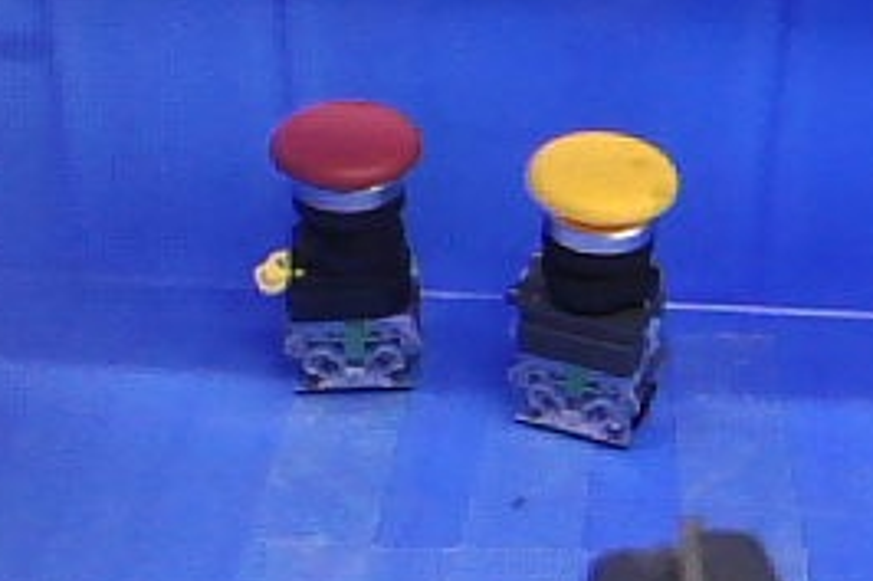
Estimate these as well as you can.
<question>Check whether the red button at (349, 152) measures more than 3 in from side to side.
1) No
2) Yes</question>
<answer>1</answer>
